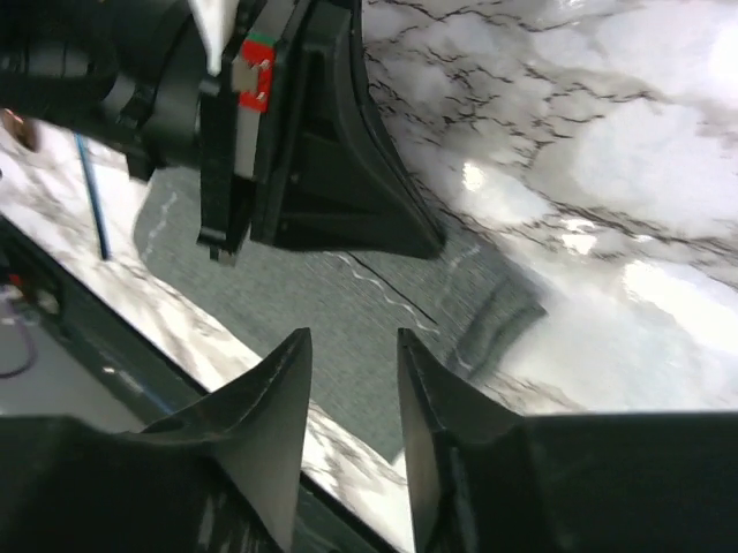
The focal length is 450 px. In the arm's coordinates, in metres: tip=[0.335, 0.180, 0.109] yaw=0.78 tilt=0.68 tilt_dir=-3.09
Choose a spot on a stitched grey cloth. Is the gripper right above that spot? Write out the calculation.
Stitched grey cloth: pixel (465, 302)
Spot straight below the gripper: (461, 245)
Offset right in the image ≈ 0.009 m
Offset up in the image ≈ -0.024 m
Image right, in the arm's axes = (cos(yaw), sin(yaw)) = (cos(0.78), sin(0.78)) = (0.711, 0.703)
Image up, in the arm's axes = (-sin(yaw), cos(yaw)) = (-0.703, 0.711)
Move = offset right × image right + offset up × image up = 0.009 × (0.711, 0.703) + (-0.024) × (-0.703, 0.711) = (0.023, -0.011) m
Target = tip + move = (0.335, 0.180) + (0.023, -0.011) = (0.358, 0.169) m
Length of the move = √(0.023² + (-0.011)²) = 0.025 m
Lined up (within 0.02 m)? 0.025 ≥ 0.02, so no
